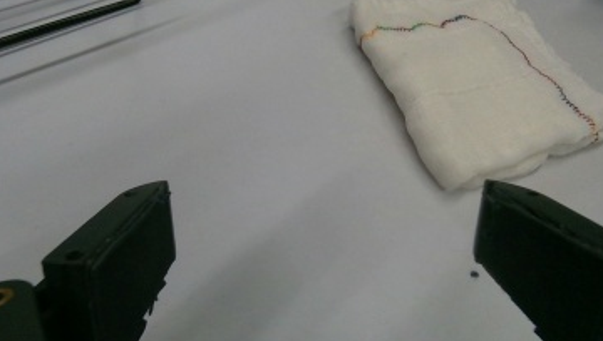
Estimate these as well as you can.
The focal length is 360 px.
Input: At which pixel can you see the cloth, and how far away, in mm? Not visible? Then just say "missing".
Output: (483, 84), 213 mm
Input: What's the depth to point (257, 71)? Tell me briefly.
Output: In this image, the depth of point (257, 71) is roughly 212 mm.
